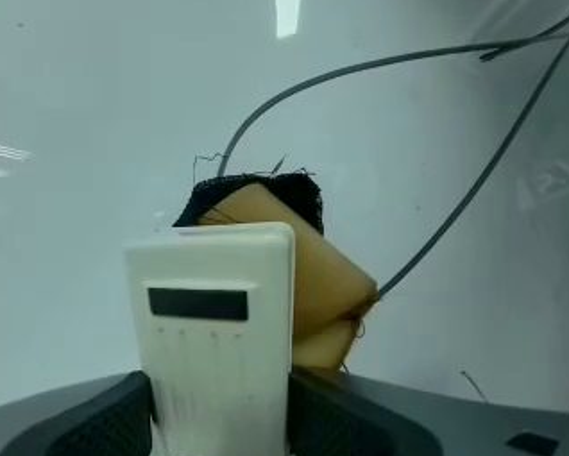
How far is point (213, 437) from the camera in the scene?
0.08 metres

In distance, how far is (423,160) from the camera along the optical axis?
0.11 metres

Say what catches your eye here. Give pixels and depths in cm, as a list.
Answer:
- eraser [213, 344]: 7.6 cm

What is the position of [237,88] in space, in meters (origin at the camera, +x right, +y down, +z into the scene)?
(-0.018, -0.060, 0.108)

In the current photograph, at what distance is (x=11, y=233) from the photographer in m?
0.11

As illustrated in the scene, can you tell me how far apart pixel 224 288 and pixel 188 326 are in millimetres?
17

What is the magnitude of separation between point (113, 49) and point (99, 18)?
2.7cm

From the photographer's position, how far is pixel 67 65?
0.10m

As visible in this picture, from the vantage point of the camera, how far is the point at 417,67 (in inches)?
4.33

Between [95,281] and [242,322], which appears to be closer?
[242,322]

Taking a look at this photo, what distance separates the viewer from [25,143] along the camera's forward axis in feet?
0.34

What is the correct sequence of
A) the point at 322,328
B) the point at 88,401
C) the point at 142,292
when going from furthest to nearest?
the point at 322,328 > the point at 142,292 > the point at 88,401

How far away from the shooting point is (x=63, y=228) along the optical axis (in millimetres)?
108

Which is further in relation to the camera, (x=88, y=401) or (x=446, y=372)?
(x=446, y=372)

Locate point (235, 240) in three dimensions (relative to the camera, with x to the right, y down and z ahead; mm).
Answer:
(-13, 3, 73)

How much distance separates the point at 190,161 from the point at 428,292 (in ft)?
0.38

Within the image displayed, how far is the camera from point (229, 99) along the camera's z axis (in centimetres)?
10.8

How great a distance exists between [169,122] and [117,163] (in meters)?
0.03
